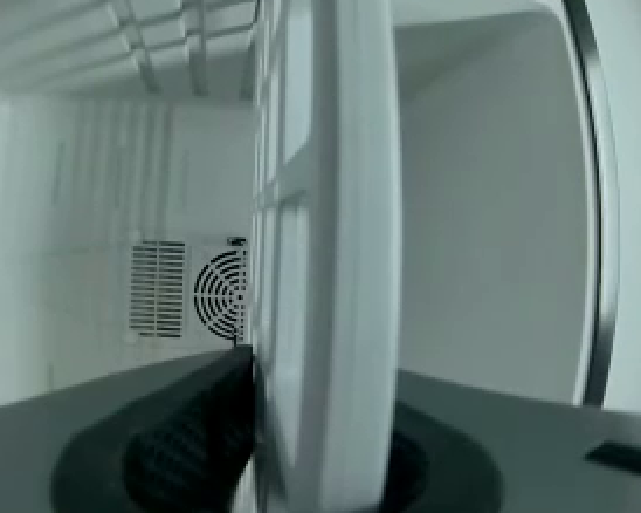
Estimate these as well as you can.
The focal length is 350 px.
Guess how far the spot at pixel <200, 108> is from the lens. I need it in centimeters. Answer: 28.9
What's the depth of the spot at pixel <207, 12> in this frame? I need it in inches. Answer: 6.2
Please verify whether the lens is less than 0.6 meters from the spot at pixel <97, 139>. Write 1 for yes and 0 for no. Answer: 1
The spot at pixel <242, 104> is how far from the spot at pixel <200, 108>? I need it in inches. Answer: 1.6
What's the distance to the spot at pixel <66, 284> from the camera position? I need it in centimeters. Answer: 27.8
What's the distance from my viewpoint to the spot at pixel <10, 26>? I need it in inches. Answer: 5.2
